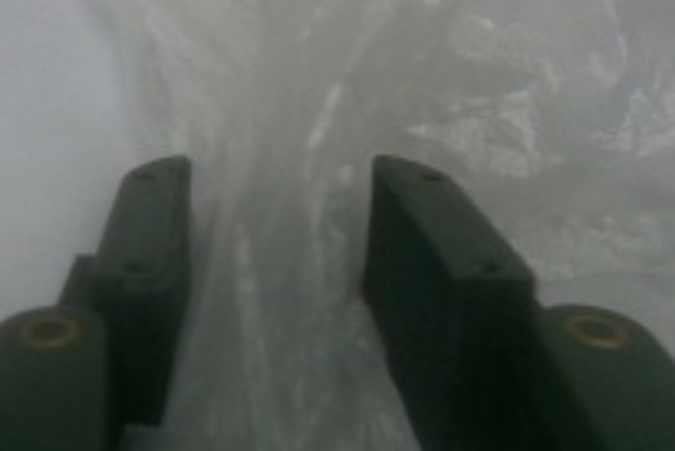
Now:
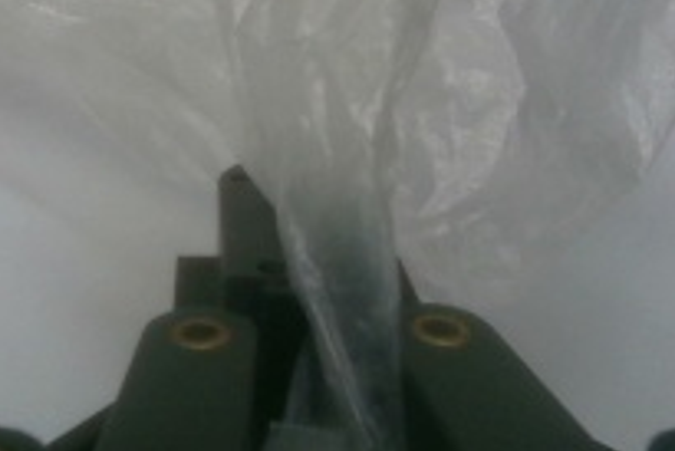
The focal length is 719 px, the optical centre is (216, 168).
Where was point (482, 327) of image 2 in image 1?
on the gripper
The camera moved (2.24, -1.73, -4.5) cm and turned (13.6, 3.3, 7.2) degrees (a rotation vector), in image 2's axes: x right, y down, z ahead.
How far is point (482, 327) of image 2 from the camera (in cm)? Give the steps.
Same point in image 1: it moves with the camera, so can't triangulate
Depth ≈ 7.7 cm
